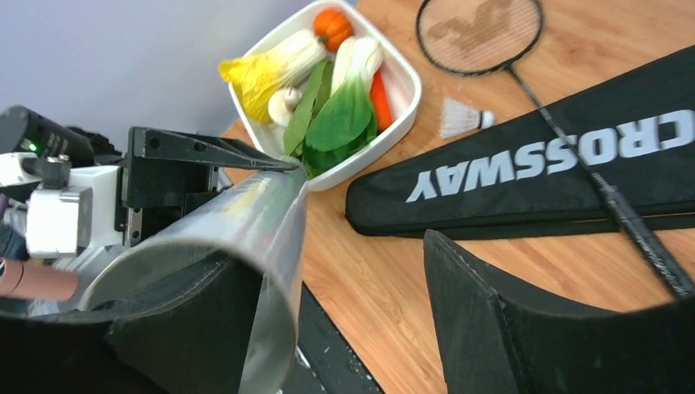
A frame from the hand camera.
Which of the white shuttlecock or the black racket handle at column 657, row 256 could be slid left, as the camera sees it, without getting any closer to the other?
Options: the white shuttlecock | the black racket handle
the white shuttlecock
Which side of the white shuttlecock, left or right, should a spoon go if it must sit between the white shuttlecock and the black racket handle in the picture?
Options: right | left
right
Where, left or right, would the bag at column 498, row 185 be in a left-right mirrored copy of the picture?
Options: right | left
left
